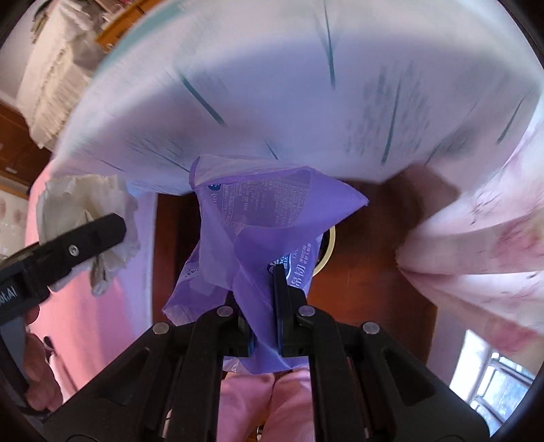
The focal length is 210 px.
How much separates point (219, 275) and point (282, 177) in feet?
0.222

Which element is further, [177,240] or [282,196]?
[177,240]

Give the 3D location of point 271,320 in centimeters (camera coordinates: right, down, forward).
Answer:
(0.3, 4.9, 8.6)

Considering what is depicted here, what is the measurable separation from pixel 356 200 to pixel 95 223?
15.5cm

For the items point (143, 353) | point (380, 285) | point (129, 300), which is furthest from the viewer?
point (380, 285)

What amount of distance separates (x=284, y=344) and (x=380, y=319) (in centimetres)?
75.1

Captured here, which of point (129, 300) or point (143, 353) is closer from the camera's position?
point (143, 353)

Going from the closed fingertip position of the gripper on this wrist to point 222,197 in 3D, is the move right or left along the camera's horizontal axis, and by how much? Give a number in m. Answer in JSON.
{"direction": "left", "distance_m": 0.025}

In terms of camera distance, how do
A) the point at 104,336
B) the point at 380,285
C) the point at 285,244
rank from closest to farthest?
the point at 285,244, the point at 104,336, the point at 380,285

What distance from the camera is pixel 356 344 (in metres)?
0.062

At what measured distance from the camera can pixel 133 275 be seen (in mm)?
495

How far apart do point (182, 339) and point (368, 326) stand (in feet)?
0.238

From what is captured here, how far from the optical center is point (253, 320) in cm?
8.2

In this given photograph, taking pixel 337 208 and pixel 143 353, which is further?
pixel 337 208

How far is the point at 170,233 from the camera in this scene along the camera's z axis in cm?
71.8

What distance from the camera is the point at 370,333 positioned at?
0.061m

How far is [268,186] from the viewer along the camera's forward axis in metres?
0.123

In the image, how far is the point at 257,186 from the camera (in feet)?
0.402

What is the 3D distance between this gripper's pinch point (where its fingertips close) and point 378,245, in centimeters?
67.9

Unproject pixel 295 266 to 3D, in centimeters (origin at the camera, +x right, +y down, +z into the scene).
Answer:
(2.0, 3.3, 12.4)

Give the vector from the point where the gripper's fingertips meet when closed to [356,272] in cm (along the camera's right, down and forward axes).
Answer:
(32.6, 17.5, 53.8)

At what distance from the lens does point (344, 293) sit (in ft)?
2.173

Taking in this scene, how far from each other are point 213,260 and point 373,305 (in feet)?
2.386

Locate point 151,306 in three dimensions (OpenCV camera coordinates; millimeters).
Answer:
(-361, 300, 549)

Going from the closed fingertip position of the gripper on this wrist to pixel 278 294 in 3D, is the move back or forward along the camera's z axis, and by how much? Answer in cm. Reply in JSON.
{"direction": "back", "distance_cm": 3.7}

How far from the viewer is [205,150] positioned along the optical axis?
0.684 feet

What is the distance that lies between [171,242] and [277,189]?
2.310ft
